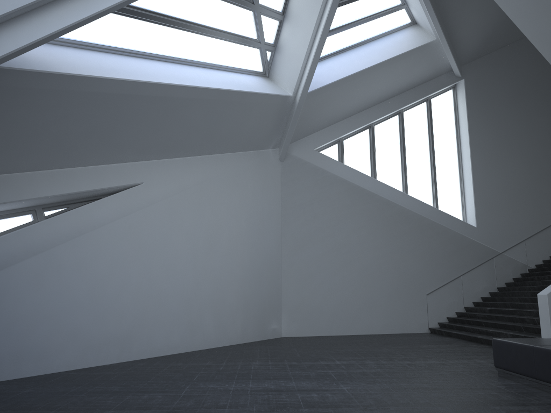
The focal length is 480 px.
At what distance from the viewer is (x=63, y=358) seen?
8.11 m

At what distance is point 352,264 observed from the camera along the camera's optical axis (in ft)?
51.7

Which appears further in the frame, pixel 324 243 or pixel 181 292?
pixel 324 243

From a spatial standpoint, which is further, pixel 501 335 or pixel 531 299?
pixel 531 299

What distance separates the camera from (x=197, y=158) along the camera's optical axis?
1206 cm

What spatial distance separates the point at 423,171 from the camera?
59.2 ft

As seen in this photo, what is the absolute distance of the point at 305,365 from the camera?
862 cm

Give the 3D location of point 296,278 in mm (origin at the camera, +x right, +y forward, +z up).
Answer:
(672, 15086, -2288)

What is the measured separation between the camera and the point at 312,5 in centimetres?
1205

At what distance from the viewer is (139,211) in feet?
32.7

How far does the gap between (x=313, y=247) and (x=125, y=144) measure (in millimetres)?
7620

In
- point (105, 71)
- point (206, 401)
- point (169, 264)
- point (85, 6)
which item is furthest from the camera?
point (169, 264)

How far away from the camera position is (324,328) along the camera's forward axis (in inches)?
593

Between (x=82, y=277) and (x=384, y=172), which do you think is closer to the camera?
(x=82, y=277)

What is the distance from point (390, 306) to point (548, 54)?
8.76 metres

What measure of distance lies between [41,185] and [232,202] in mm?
5496

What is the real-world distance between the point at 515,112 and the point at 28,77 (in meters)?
18.1

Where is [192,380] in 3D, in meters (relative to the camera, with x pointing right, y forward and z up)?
(-1.24, 7.18, -2.62)

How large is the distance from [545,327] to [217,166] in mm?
8354

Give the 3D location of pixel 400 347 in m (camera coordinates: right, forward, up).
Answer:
(3.03, 11.57, -3.43)

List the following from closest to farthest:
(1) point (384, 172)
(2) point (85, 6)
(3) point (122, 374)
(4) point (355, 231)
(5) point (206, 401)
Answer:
(5) point (206, 401), (2) point (85, 6), (3) point (122, 374), (4) point (355, 231), (1) point (384, 172)

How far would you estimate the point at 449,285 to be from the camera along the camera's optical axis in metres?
16.8

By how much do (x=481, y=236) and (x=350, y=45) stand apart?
331 inches
